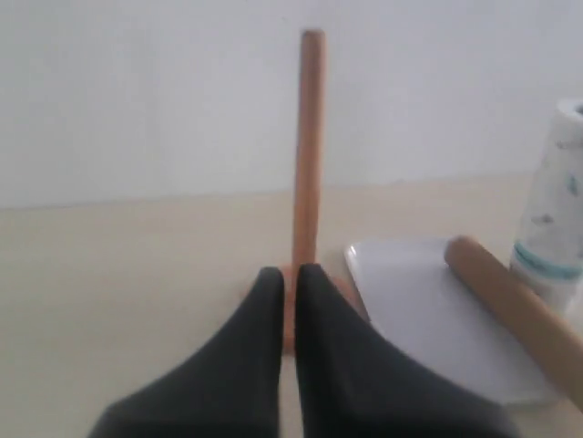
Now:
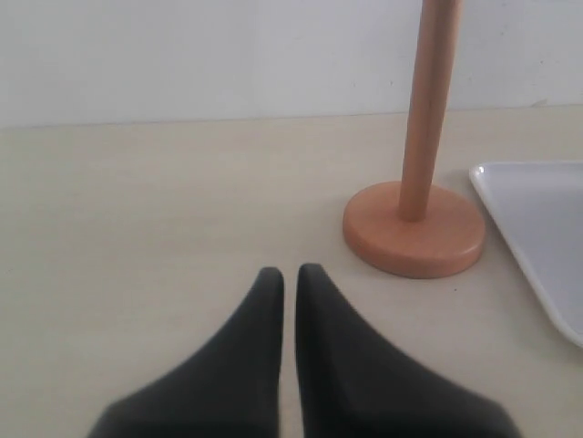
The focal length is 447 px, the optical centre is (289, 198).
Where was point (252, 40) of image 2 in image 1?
[163, 143]
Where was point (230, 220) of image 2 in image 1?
[151, 313]
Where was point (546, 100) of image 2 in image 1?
[402, 180]
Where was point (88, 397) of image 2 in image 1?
out of view
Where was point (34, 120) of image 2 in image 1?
out of view
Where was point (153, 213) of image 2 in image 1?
[80, 312]
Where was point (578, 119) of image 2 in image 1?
[426, 196]
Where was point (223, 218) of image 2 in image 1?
[146, 311]
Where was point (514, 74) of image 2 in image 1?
[377, 162]
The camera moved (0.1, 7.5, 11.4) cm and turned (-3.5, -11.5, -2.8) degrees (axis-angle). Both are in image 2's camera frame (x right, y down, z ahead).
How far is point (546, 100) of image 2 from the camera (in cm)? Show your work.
In image 1: (402, 180)
Lens distortion: small
With the camera's turn undone = (402, 180) rotated by (3.5, 11.5, 2.8) degrees = (506, 158)
Shift in y = 158 − 100 = 58 px
Pixels from centre = 158 − 198 = -40 px
Depth = (focal length × move down − pixels from centre × move ahead) ÷ shift = (447 × 7.5 − (-40) × 11.4) ÷ 58 = (3352.5 − (-456)) ÷ 58 = 3808.5 ÷ 58 = 65.7 cm
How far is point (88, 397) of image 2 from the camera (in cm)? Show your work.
In image 1: out of view, so can't triangulate
Depth by eye ≈ 29.5 cm
